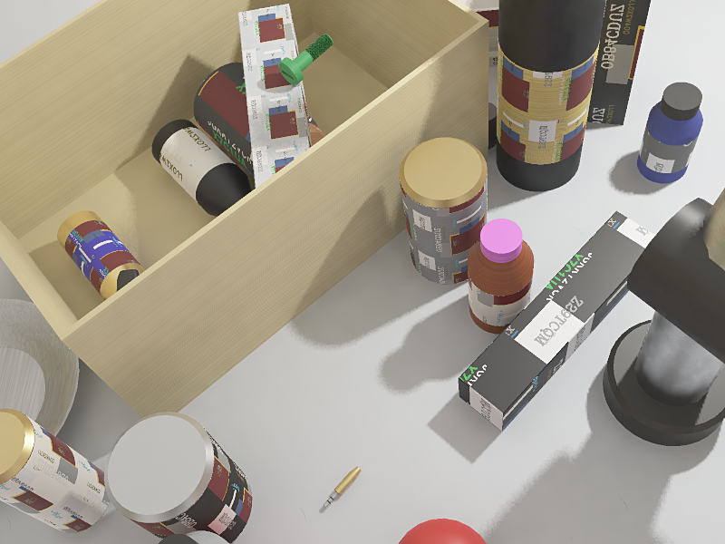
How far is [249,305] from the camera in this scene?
0.63 meters

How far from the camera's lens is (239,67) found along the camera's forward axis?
750 millimetres

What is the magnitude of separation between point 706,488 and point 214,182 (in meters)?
0.47

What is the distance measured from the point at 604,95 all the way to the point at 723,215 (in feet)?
1.02

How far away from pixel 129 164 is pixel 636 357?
51.1cm

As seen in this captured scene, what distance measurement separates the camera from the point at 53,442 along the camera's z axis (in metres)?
0.55

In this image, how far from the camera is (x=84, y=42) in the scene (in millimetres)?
683

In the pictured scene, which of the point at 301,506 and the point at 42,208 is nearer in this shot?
the point at 301,506

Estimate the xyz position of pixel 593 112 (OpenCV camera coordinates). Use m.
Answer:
(0.213, -0.147, 0.743)

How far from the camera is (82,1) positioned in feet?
3.09

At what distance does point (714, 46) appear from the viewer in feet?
2.57

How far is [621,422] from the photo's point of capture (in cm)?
60.2

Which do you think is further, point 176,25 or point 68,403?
point 176,25

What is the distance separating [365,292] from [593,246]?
19.3 cm

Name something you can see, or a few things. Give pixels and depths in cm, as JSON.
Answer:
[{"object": "box", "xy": [272, 91], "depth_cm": 66.8}, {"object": "can", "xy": [48, 476], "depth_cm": 54.0}]

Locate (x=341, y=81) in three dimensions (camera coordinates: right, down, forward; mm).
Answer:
(-22, -195, 820)

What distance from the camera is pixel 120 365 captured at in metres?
0.57

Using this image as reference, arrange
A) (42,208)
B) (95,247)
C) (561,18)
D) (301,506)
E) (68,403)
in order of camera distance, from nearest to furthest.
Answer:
(561,18)
(301,506)
(68,403)
(95,247)
(42,208)
